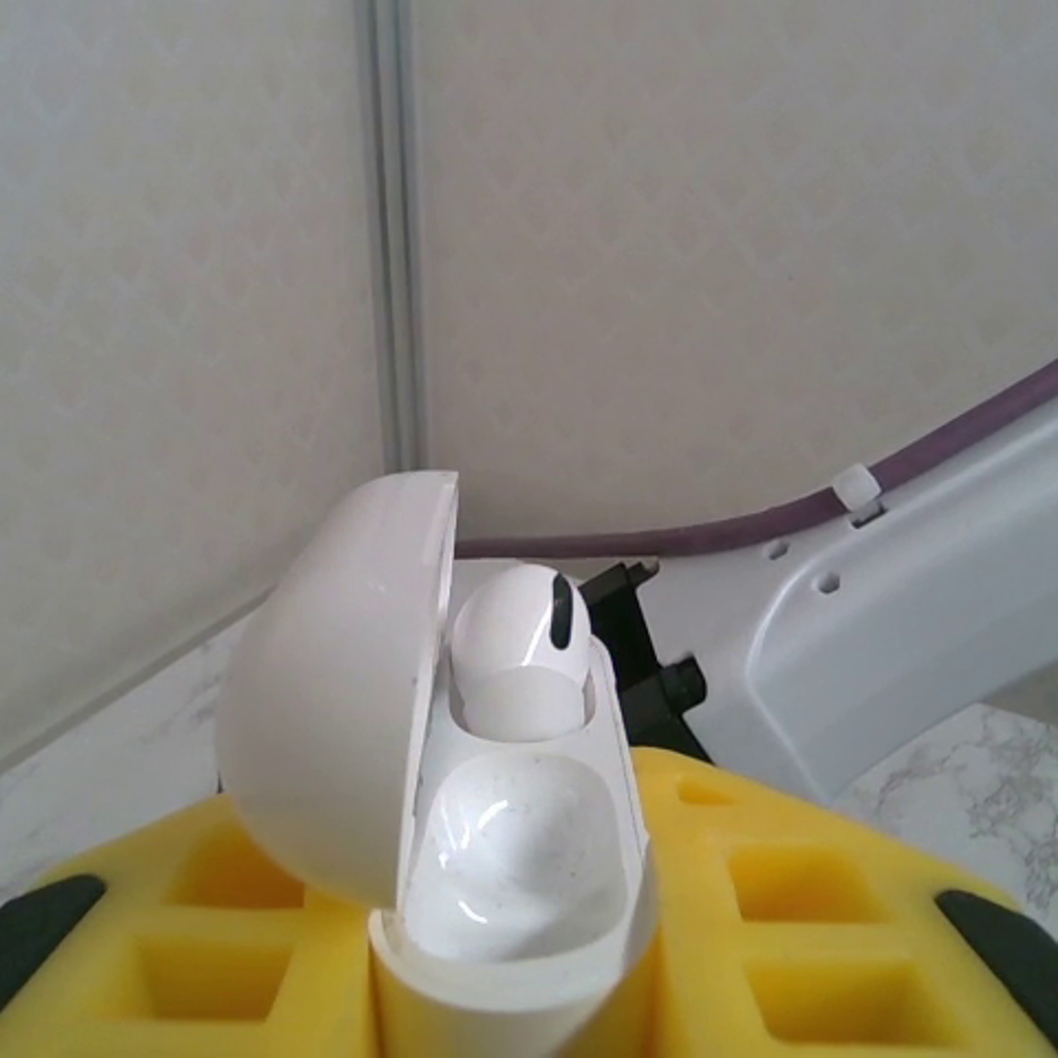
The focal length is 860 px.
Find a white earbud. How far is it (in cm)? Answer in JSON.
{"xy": [523, 627], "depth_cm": 8.8}
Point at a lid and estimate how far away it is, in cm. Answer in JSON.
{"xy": [327, 695], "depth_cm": 5.4}
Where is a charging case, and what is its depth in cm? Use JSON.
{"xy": [499, 865], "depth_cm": 6.5}
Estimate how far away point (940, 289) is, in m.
0.610
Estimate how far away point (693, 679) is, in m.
0.191
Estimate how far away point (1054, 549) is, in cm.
18.0
